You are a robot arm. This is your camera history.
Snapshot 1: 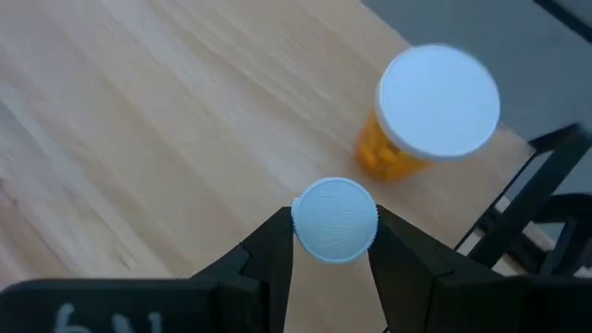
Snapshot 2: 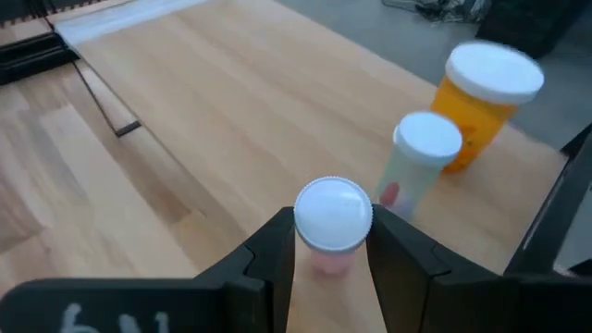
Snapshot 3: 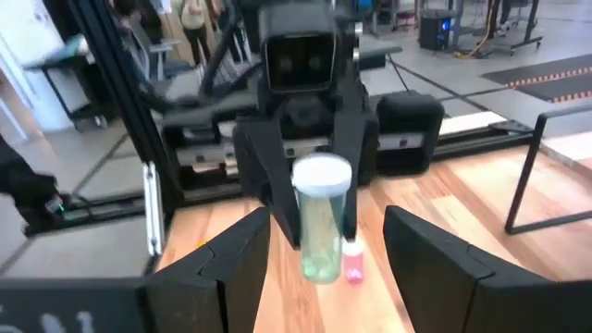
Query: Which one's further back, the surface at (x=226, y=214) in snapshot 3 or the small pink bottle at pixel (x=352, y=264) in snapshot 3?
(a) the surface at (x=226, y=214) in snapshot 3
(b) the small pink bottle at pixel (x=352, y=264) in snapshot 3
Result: a
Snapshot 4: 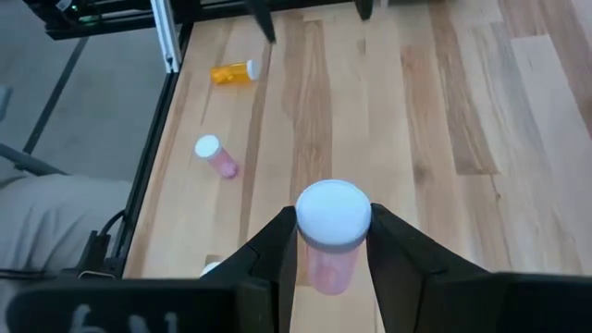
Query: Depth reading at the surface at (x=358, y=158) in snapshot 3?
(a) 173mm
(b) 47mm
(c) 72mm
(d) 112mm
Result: a
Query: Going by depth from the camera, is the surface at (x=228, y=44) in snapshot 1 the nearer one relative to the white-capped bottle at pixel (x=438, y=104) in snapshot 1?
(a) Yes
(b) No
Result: b
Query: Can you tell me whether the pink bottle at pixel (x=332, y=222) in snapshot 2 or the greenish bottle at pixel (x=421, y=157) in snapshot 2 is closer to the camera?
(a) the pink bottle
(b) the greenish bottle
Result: a
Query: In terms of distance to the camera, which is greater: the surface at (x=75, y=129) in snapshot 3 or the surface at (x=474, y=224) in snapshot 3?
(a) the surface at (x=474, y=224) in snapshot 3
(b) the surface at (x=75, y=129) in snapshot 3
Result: b
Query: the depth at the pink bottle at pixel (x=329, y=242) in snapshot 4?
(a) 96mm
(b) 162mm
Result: a
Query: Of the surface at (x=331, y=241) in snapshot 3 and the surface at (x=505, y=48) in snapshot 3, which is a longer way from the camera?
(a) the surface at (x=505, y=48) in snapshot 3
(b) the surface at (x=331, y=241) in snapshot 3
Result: a
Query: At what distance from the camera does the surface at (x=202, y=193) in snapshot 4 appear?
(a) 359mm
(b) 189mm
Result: a
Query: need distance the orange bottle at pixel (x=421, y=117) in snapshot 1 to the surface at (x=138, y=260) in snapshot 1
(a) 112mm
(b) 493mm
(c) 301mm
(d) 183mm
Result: c
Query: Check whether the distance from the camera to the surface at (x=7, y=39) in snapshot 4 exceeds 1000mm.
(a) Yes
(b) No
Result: a
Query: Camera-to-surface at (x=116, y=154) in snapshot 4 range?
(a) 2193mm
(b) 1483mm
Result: b
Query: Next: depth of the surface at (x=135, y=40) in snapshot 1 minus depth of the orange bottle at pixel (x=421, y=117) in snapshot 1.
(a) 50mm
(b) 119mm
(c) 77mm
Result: c
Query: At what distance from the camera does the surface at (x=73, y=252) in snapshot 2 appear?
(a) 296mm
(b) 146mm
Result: a
